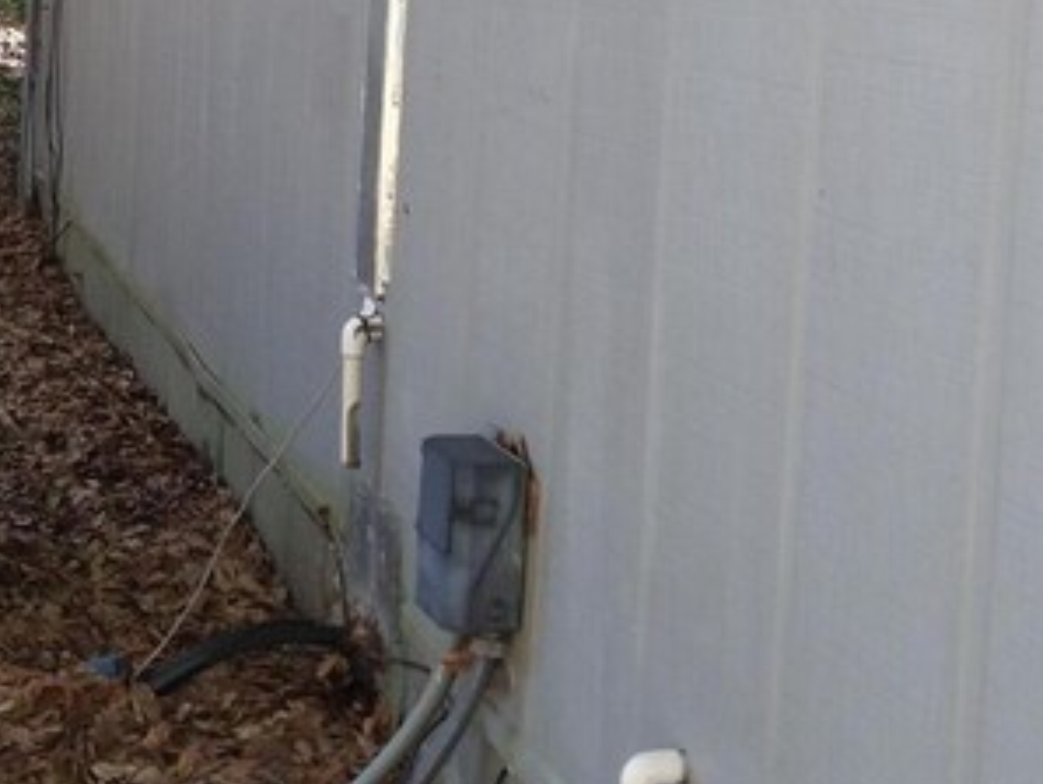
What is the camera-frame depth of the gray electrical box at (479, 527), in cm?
306.4
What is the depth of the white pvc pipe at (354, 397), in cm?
389.3
